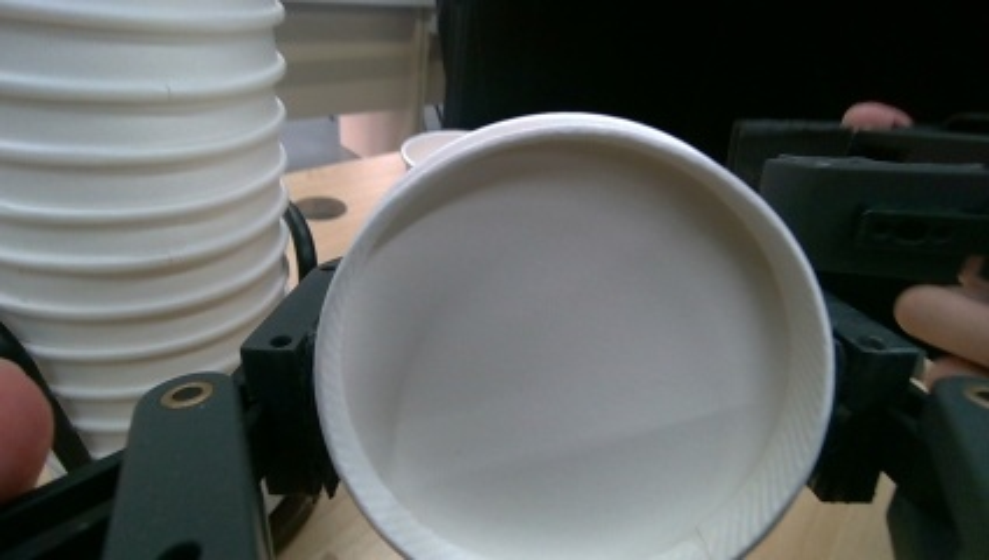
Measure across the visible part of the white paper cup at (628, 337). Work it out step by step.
True size ~ 7.2 cm
Edge pixels: (318, 337), (829, 337)
Apparent size = 829 - 318 = 511 px
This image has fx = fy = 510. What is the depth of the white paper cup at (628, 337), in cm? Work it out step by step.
Depth = focal length * true size / apparent size = 510 * 7.2 / 511 = 7.2 cm
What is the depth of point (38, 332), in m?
0.129
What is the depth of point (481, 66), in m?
1.521
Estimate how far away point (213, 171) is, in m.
0.129
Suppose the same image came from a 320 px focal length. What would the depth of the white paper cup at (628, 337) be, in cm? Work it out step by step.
Depth = focal length * true size / apparent size = 320 * 7.2 / 511 = 4.5 cm
